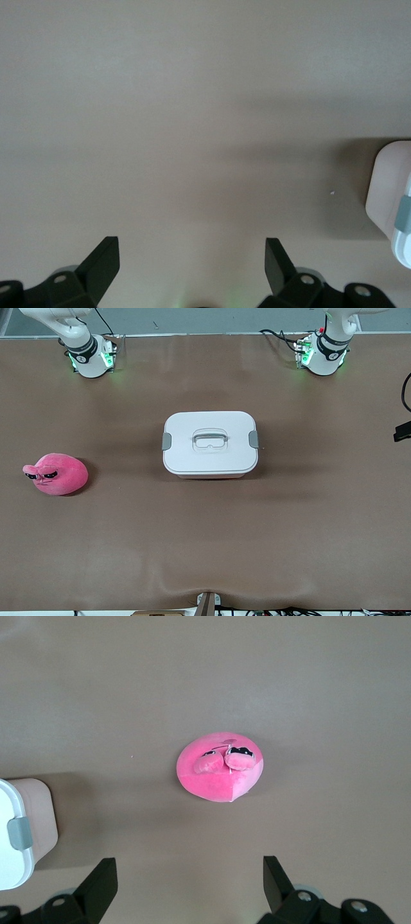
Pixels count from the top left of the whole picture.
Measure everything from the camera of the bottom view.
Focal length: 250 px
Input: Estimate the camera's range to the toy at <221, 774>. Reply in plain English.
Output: Roughly 47.1cm.
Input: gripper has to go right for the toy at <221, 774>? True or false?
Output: True.
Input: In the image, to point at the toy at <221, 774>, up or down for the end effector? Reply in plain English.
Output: Go up to aim at the toy at <221, 774>.
